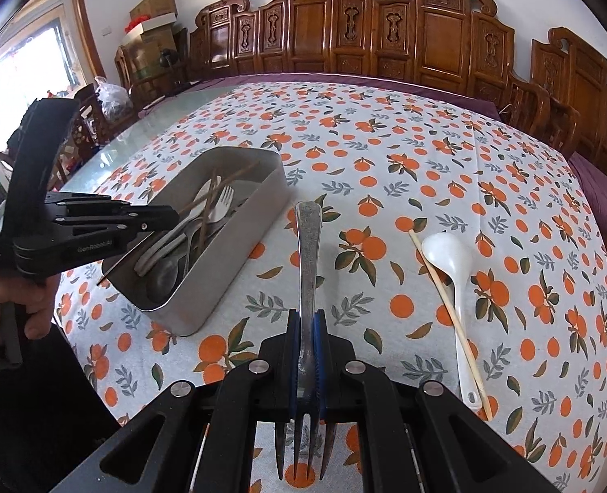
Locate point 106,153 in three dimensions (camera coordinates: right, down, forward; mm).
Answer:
(-631, -307, 581)

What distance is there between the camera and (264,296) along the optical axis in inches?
8.49

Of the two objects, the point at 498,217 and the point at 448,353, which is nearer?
the point at 448,353

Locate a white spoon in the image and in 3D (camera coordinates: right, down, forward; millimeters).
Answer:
(454, 274), at (129, 23, 186)

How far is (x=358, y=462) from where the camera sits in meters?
0.122

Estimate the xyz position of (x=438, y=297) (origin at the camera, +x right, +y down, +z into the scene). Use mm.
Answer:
(118, 44, 193)

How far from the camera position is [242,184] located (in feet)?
1.038

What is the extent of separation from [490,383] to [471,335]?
4.7 centimetres

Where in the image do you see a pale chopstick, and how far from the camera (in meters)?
(450, 307), 0.179 meters

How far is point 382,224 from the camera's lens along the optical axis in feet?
0.826

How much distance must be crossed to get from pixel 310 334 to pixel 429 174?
0.284 meters

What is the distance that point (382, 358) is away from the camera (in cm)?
16.9

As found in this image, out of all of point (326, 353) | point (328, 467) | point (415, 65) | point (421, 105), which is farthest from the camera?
point (415, 65)

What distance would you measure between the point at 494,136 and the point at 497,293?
39.6cm

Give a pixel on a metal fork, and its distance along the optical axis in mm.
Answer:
(309,250), 153 mm

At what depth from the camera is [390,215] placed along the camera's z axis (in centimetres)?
25.8

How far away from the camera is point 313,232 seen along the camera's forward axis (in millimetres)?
162

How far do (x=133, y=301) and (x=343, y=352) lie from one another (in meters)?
0.241

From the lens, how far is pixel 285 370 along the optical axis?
8.0cm

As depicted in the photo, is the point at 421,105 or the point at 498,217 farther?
the point at 421,105

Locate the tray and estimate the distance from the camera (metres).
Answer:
(242, 242), 0.225 metres
